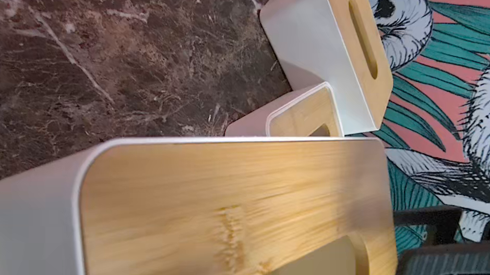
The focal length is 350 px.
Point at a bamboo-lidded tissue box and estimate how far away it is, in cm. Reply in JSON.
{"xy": [318, 21], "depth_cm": 42.6}
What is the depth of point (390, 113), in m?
0.70
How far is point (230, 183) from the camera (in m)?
0.12
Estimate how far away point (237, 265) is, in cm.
12.2
